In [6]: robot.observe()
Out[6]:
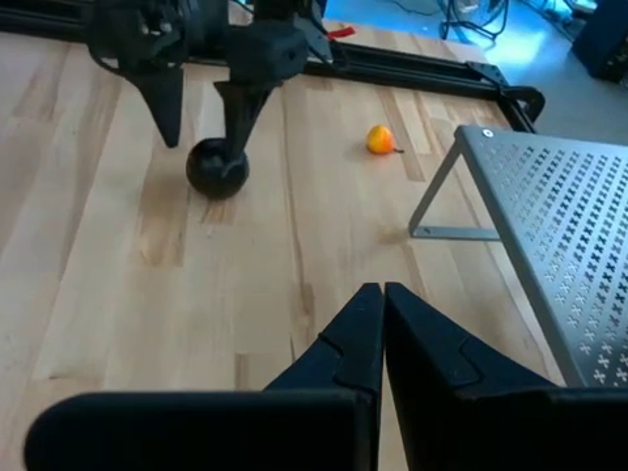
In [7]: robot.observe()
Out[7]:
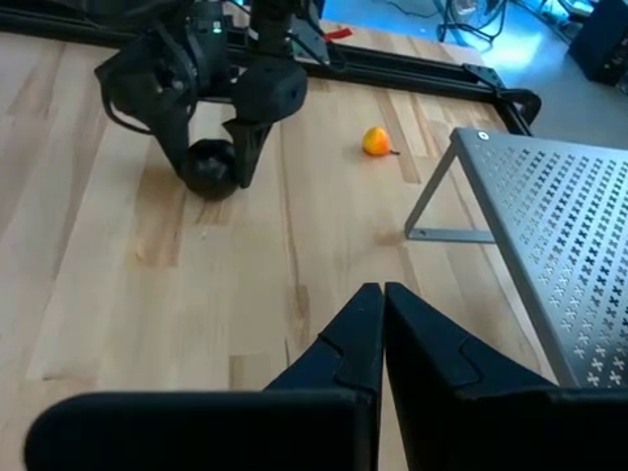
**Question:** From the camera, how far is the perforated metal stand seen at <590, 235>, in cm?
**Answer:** around 29.3 cm

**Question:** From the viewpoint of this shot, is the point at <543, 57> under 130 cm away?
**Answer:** no

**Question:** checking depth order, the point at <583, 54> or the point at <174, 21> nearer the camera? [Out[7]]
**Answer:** the point at <174, 21>

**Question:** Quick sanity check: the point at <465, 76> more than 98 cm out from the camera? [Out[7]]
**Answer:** no

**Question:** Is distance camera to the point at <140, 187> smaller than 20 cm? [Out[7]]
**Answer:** no

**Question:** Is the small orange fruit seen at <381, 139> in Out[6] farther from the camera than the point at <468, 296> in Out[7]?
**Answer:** yes

